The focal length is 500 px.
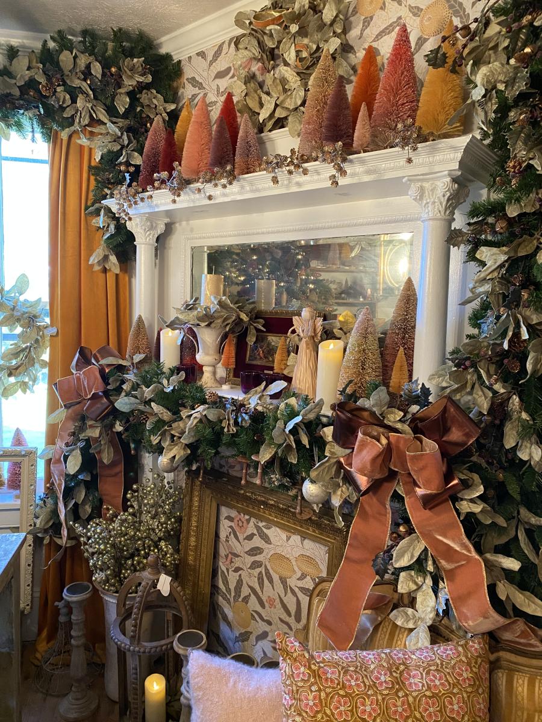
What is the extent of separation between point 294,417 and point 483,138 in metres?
0.78

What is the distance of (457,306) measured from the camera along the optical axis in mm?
1400

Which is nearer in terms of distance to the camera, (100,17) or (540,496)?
(540,496)

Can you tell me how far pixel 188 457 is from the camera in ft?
5.59

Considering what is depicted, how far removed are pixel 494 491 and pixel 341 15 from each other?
1424mm

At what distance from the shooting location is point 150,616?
1855 mm

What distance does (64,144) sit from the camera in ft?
6.94

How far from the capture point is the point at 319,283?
1633mm

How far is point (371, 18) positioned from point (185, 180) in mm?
745

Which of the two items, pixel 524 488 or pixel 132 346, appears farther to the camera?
pixel 132 346

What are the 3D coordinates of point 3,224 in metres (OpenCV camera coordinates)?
(-1.21, -0.62, 2.28)

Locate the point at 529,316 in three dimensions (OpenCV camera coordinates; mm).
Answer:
(493, -84, 963)

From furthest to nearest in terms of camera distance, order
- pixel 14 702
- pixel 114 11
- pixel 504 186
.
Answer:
pixel 114 11, pixel 14 702, pixel 504 186

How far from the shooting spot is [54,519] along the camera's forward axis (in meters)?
2.05

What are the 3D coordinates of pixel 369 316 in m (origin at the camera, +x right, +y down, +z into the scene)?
(0.26, -0.12, 1.31)

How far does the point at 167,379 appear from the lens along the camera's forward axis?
1.69 meters

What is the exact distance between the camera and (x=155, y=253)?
6.97 feet

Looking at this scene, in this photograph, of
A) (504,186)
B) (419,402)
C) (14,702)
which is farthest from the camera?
(14,702)

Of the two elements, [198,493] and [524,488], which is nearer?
[524,488]

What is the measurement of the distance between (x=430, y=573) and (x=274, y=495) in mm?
645

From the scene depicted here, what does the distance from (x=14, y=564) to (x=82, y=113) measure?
1.69 metres

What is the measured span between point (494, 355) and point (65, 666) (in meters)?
2.10

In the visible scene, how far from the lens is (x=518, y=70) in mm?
933
